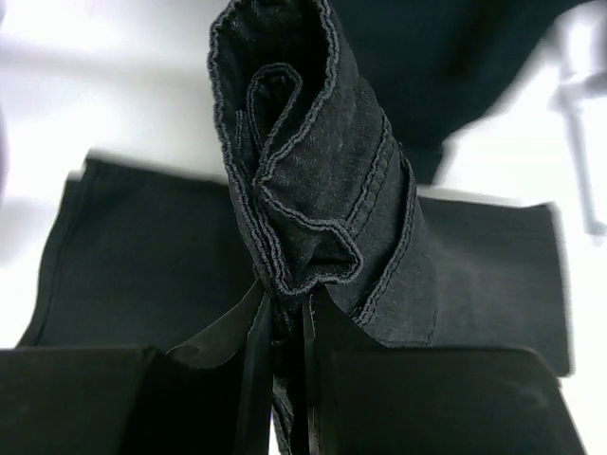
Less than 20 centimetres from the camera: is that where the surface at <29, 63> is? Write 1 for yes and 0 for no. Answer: 0
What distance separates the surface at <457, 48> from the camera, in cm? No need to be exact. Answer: 24 centimetres
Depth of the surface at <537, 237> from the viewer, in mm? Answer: 430 millimetres
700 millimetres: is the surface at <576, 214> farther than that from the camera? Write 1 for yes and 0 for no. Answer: 0
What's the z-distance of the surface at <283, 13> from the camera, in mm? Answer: 117 millimetres
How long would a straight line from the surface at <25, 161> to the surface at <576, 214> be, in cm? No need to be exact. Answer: 62 centimetres
